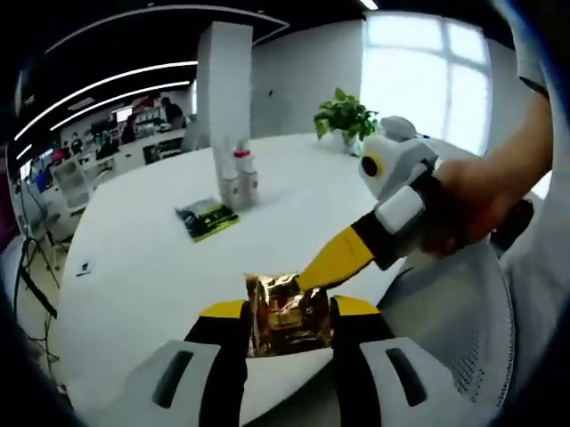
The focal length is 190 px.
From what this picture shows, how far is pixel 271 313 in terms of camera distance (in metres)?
0.11

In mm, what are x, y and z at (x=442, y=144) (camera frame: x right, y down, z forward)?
(1699, -762, 1468)

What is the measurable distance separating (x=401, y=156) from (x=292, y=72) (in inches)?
128.20

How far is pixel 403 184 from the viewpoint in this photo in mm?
118

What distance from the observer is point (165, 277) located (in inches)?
10.12

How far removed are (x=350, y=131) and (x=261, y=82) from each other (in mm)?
3025

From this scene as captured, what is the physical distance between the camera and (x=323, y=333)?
0.10 m

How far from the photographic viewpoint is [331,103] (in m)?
0.99

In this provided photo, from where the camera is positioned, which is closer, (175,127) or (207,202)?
(207,202)

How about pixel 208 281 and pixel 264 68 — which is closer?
pixel 208 281

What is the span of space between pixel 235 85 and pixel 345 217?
291.0cm

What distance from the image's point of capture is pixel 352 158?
34.95 inches

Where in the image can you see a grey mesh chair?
(454, 329)

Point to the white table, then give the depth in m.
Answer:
[134,276], 0.243 m

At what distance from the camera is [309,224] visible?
40.0cm

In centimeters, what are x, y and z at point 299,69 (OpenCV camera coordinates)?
(17.7, -229.5, 237.9)

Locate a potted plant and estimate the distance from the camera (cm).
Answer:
(347, 114), 89.3 cm

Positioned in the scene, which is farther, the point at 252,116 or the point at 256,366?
the point at 252,116

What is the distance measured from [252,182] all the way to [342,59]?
266.5cm

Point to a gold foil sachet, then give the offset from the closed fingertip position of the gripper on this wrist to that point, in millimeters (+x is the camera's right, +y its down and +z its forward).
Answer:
[287, 318], offset (2, 18, -14)

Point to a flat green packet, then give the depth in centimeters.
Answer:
[207,219], 39.6 centimeters

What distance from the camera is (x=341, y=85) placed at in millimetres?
2097
